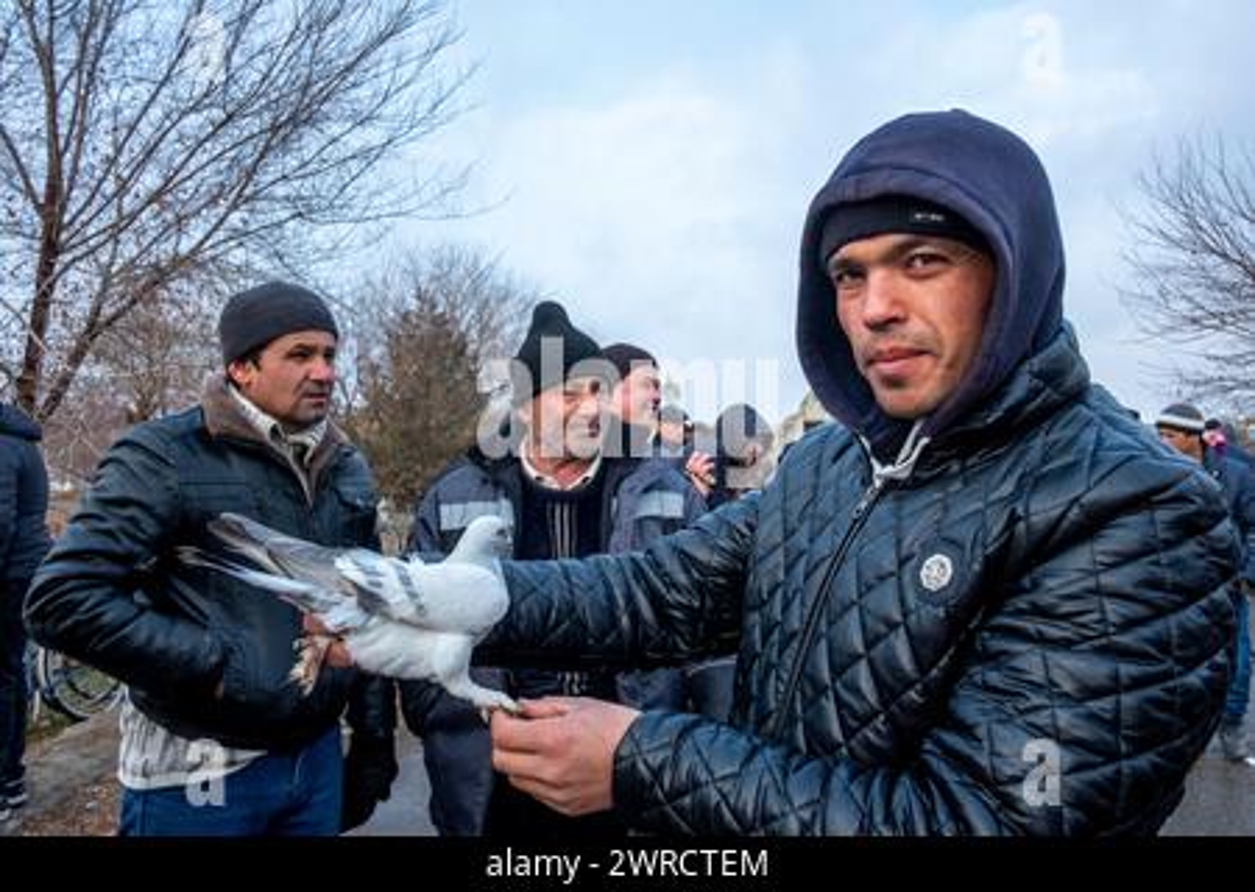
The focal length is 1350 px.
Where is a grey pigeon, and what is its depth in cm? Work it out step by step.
Location: (380, 600)
Endpoints: (179, 550), (489, 628)
Size in pixels = sqrt((489 - 179)**2 + (628 - 550)**2) = 320 px
Physical size ~ 30.1 cm
Depth = focal length * physical size / size in pixels = 1350 * 30.1 / 320 = 127.0 cm
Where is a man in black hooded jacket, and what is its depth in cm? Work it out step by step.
Location: (907, 556)
Endpoints: (732, 832), (1050, 188)
Size in pixels = sqrt((1050 - 732)**2 + (832 - 188)**2) = 718 px
Physical size ~ 63.9 cm
Depth = focal length * physical size / size in pixels = 1350 * 63.9 / 718 = 120.1 cm
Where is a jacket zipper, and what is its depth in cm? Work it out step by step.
Location: (824, 600)
Endpoints: (768, 737), (874, 478)
Size in pixels = sqrt((874 - 768)**2 + (737 - 478)**2) = 280 px
Physical size ~ 26.6 cm
Depth = focal length * physical size / size in pixels = 1350 * 26.6 / 280 = 128.2 cm
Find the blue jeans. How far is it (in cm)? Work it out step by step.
Location: (249, 798)
Endpoints: (121, 823), (341, 781)
Size in pixels = sqrt((341 - 121)**2 + (823 - 781)**2) = 224 px
Physical size ~ 35.5 cm
Depth = focal length * physical size / size in pixels = 1350 * 35.5 / 224 = 214.0 cm
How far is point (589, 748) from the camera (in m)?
1.225
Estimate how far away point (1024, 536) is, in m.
1.154
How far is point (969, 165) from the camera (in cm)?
119.8
